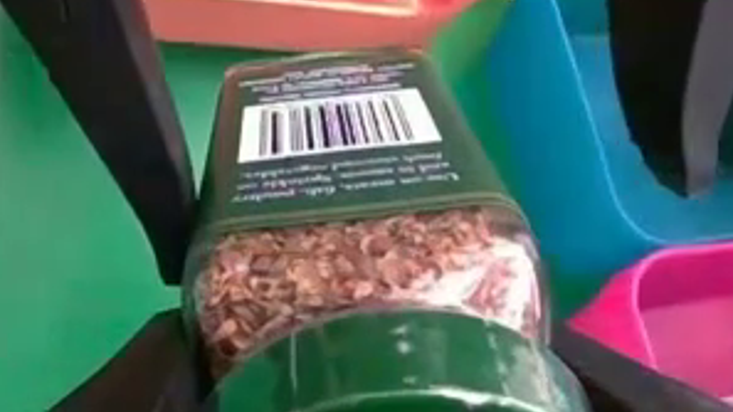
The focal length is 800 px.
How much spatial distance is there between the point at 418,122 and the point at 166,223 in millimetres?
39

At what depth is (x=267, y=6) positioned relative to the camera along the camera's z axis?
28.4cm

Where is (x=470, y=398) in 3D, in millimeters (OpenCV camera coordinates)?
(8, 16, 68)

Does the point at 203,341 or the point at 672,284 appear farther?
the point at 672,284

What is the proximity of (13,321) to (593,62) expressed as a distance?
0.27 m

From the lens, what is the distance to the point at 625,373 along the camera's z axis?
89 mm

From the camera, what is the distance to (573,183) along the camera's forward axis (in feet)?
1.01

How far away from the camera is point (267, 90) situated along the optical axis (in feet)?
0.43

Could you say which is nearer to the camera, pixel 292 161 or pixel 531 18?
pixel 292 161

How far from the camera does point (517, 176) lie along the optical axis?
1.134ft

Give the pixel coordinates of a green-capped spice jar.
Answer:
[364,299]

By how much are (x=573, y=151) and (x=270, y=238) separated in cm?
23.2

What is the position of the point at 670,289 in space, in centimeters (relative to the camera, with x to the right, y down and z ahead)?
(11.4, 3.2, 31.5)

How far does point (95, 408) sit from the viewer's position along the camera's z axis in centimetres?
7.4

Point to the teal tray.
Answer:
[618,136]

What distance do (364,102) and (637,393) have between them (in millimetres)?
58

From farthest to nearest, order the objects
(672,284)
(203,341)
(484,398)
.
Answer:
(672,284) > (203,341) > (484,398)

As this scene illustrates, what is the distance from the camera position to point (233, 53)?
32.6cm

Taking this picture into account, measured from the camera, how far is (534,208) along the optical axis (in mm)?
337
